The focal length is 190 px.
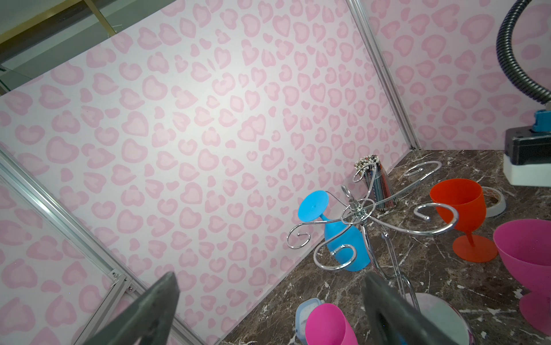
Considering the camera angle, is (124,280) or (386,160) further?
(386,160)

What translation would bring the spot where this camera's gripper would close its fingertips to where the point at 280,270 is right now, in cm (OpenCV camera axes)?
(4.9, 31.9, 68.5)

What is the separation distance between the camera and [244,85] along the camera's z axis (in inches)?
27.19

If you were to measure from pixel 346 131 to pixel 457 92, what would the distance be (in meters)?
0.380

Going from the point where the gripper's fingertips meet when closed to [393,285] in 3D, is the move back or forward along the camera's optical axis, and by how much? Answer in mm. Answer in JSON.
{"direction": "forward", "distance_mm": 405}

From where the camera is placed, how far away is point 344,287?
1.882ft

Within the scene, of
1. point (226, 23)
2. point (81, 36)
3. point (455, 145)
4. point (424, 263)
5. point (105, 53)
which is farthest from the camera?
point (81, 36)

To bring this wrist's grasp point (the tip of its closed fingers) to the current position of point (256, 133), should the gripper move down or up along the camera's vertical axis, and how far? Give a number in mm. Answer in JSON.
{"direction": "up", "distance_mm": 185}

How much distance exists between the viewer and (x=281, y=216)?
765mm

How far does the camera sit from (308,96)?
0.766 m

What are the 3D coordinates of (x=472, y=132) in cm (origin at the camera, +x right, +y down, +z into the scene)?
(76.5, -14.0, 72.0)

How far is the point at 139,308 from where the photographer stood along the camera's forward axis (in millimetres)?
71

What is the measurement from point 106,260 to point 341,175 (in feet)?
2.856

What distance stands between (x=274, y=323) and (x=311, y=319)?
29.7 cm

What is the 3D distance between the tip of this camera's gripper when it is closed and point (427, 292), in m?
0.552

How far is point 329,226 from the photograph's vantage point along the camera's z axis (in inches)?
16.60

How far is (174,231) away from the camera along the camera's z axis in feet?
2.144

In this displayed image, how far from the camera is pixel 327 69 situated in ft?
2.558

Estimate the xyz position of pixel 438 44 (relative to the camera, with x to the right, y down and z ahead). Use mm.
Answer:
(576, -404, 653)

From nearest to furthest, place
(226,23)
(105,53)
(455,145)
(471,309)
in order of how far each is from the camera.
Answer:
1. (471,309)
2. (105,53)
3. (226,23)
4. (455,145)

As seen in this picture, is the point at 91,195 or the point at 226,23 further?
the point at 226,23

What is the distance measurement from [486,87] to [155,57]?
3.470ft

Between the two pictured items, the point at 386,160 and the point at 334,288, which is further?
the point at 386,160

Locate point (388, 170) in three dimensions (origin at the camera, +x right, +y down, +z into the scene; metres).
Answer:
(0.557, -0.009, 0.892)

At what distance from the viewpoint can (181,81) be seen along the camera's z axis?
629 millimetres

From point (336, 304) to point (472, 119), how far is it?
0.774 metres

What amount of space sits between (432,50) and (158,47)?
91.8 cm
